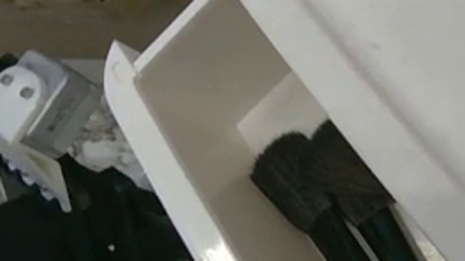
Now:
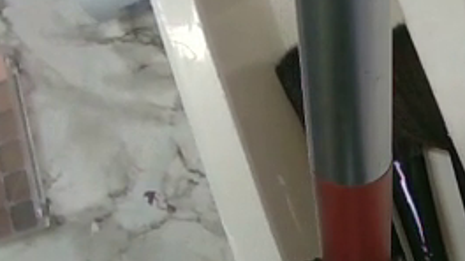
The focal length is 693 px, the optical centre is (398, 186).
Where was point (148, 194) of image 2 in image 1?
out of view
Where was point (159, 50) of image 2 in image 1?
hidden
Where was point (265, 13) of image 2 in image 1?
[235, 139]
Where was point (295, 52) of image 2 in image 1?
[262, 158]
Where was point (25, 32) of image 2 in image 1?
hidden
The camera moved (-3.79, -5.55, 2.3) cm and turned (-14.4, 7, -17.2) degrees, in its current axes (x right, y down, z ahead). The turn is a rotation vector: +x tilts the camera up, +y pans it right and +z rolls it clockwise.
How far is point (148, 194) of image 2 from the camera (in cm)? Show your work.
Same point in image 1: out of view, so can't triangulate
Depth by eye ≈ 45.1 cm
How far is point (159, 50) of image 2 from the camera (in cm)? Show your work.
Same point in image 1: hidden, so can't triangulate
Depth by eye ≈ 45.4 cm
